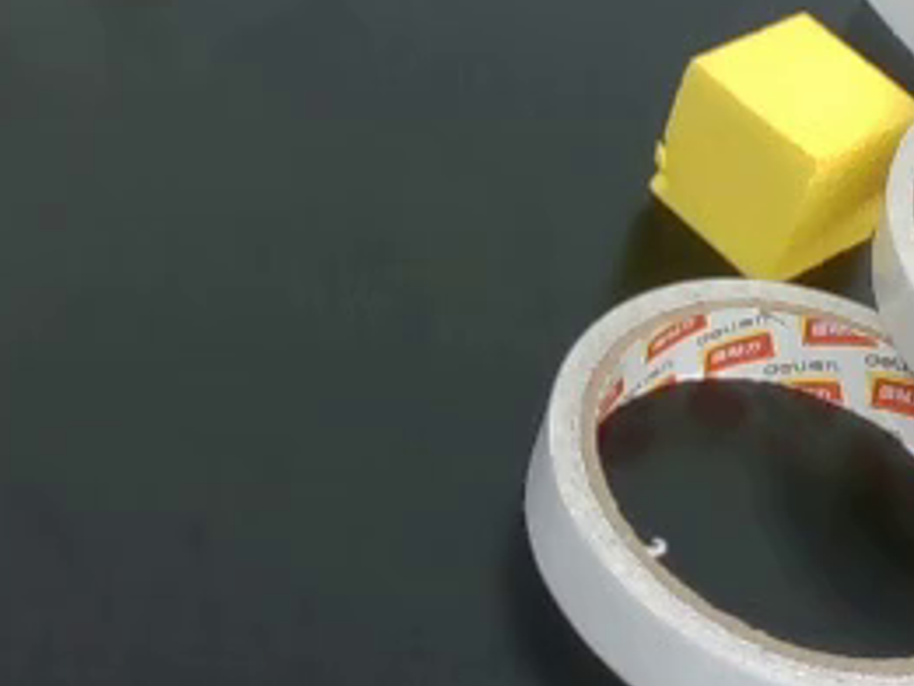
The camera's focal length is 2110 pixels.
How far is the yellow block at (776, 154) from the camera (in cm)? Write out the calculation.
Actual span ≈ 4.8 cm
Opposite edges: (707, 240), (857, 55)
Span in pixels = √((857 − 707)² + (240 − 55)²) = 238 px
Distance = focal length × actual span ÷ span in pixels = 2110 × 4.8 ÷ 238 = 42.6 cm
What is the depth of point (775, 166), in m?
0.410
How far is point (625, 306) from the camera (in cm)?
39.3
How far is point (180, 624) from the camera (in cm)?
33.5
